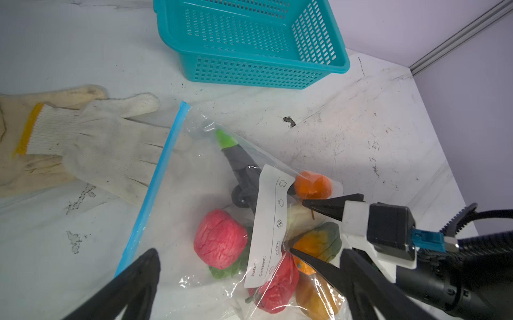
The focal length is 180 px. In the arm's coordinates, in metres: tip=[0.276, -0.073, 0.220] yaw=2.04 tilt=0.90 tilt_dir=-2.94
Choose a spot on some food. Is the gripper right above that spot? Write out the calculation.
Food: pixel (221, 235)
Going straight down, the gripper lands at: (212, 247)
Gap right in the picture ≈ 0.010 m
Gap up in the picture ≈ 0.014 m
Picture right, in the arm's axes = (cos(yaw), sin(yaw)) = (cos(2.04), sin(2.04)) = (-0.452, 0.892)
Picture up, in the arm's axes = (-sin(yaw), cos(yaw)) = (-0.892, -0.452)
Move = gap right × picture right + gap up × picture up = 0.010 × (-0.452, 0.892) + 0.014 × (-0.892, -0.452) = (-0.017, 0.003) m
Target = tip + move = (0.276, -0.073) + (-0.017, 0.003) = (0.259, -0.070) m
Distance to move = √((-0.017)² + 0.003²) = 0.017 m
Lined up (within 0.02 m)? 0.017 < 0.02, so yes
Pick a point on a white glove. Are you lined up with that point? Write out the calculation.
White glove: pixel (109, 148)
Going straight down, the gripper lands at: (212, 247)
Gap right in the picture ≈ -0.149 m
Gap up in the picture ≈ 0.122 m
Picture right, in the arm's axes = (cos(yaw), sin(yaw)) = (cos(2.04), sin(2.04)) = (-0.452, 0.892)
Picture up, in the arm's axes = (-sin(yaw), cos(yaw)) = (-0.892, -0.452)
Move = gap right × picture right + gap up × picture up = -0.149 × (-0.452, 0.892) + 0.122 × (-0.892, -0.452) = (-0.041, -0.188) m
Target = tip + move = (0.276, -0.073) + (-0.041, -0.188) = (0.235, -0.261) m
Distance to move = √((-0.041)² + (-0.188)²) = 0.192 m
Lined up (within 0.02 m)? 0.192 ≥ 0.02, so no
